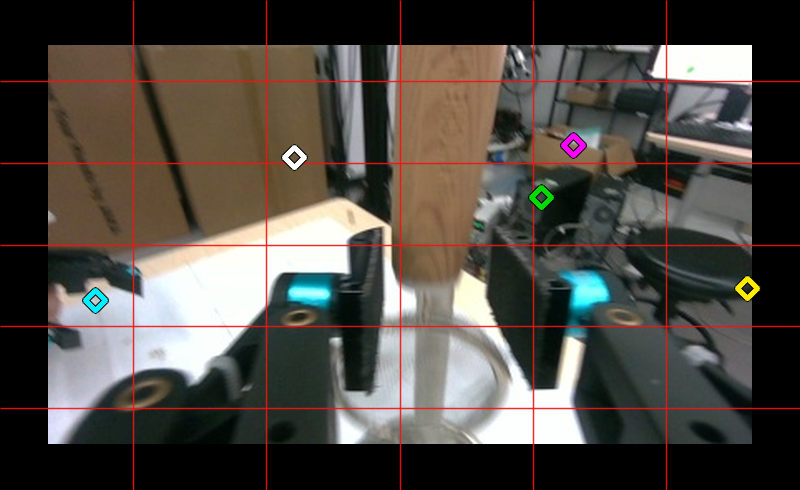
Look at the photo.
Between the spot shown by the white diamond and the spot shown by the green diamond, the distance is 139.3 cm.
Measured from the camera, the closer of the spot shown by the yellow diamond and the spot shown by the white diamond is the spot shown by the yellow diamond.
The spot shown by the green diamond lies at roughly 159.4 cm from the camera.
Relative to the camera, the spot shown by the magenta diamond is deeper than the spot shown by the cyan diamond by 189.1 cm.
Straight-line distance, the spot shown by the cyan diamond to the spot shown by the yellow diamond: 130.3 cm.
